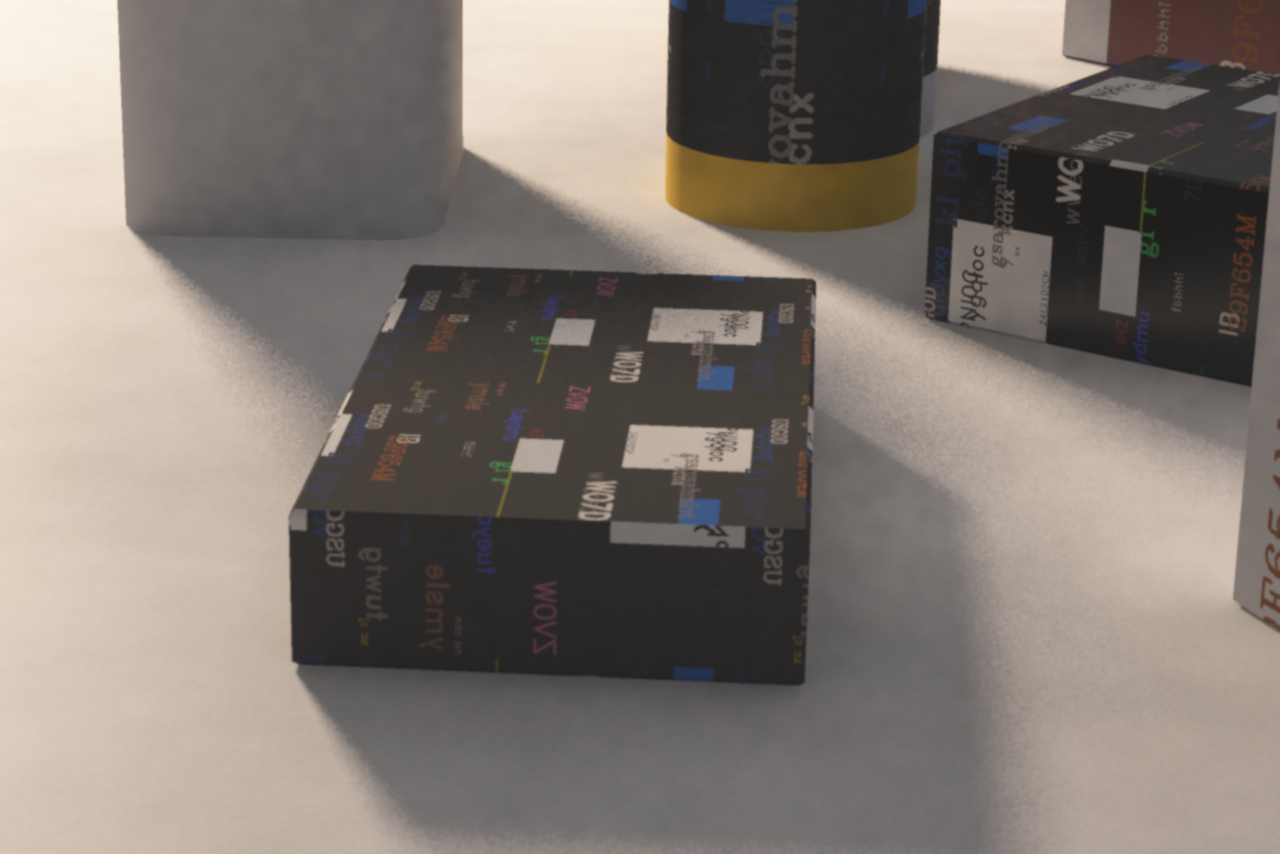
- depth of the spot at pixel x=497, y=337: 489 mm
- direct distance the box at pixel x=568, y=481–the spot at pixel x=760, y=346: 72 mm
- the box at pixel x=568, y=481 depth estimate: 425 mm
